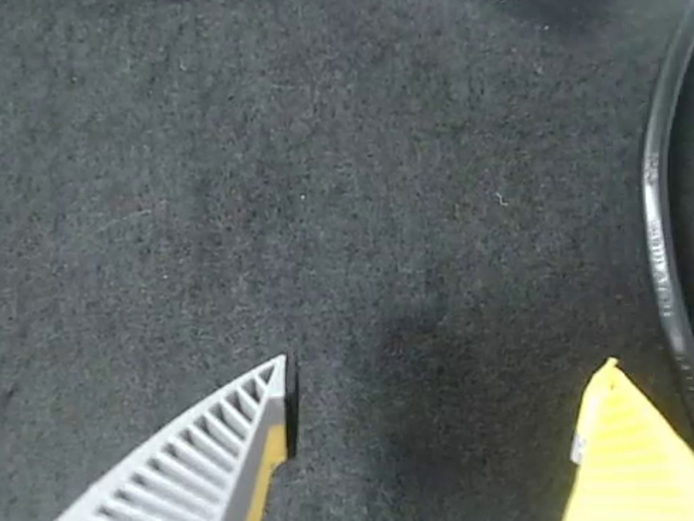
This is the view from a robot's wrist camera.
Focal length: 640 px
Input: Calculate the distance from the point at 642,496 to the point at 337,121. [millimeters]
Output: 104 mm
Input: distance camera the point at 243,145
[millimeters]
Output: 162 mm
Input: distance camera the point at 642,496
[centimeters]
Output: 9.3 cm
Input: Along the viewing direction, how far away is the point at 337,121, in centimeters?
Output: 15.8 cm
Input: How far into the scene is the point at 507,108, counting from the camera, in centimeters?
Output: 15.1 cm
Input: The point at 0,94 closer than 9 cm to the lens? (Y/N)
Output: N
